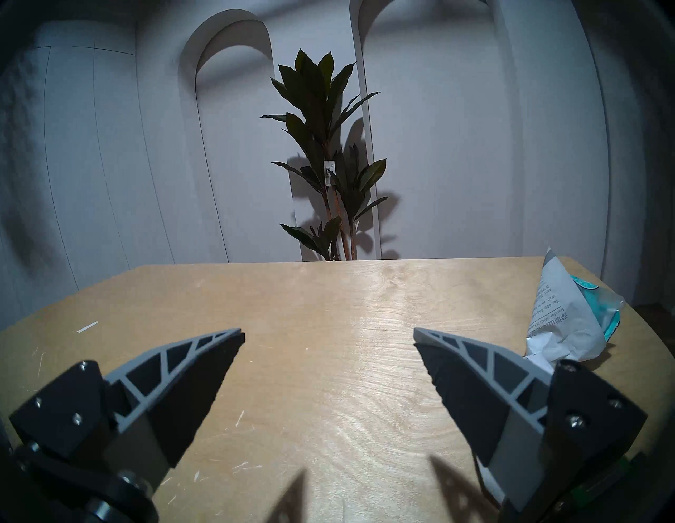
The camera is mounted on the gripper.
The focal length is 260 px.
- Distance of the point at (443, 20) from the lens? Answer in a sentence.
- The point at (443, 20) appears at a camera distance of 117.7 centimetres.
- Does the point at (369, 367) fall at a range of less than 40 centimetres from the camera?
- Yes
- How much is the distance from the point at (578, 196) to the point at (367, 252)? Answer in a sentence.
- distance from the point at (578, 196) to the point at (367, 252) is roughly 118.3 centimetres
- How much distance separates the camera from the point at (431, 138)? Answer in a sentence.
- The camera sees the point at (431, 138) at a depth of 142.0 centimetres.
- Please report the distance between the lens and the point at (535, 249). Answer in a sentence.
- In camera coordinates, the point at (535, 249) has a depth of 124.5 centimetres.
- Does the point at (367, 252) sit beyond the 80 centimetres mark from the camera?
- Yes
- Could you estimate how far the point at (578, 196) is from the camera? Answer in a sentence.
- The point at (578, 196) has a depth from the camera of 109.1 centimetres.
